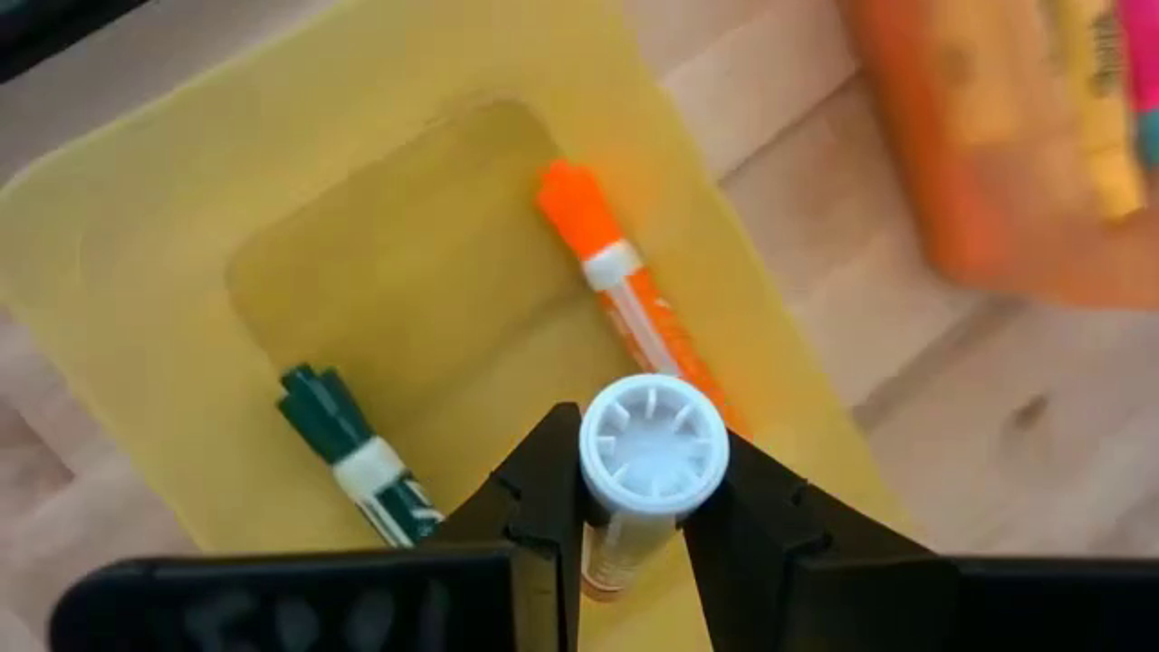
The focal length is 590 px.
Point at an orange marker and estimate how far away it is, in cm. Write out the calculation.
Pixel: (573, 205)
Endpoints: (612, 322), (658, 294)
Apparent size = √((658 - 612)² + (322 - 294)²) = 54 px
Physical size ≈ 1.6 cm
Distance = focal length · physical size / apparent size = 590 · 1.6 / 54 = 17.5 cm
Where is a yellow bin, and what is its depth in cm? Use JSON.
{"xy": [292, 220], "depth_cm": 17.2}
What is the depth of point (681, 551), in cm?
20.0
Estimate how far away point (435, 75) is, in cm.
17.7
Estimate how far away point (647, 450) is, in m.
0.079
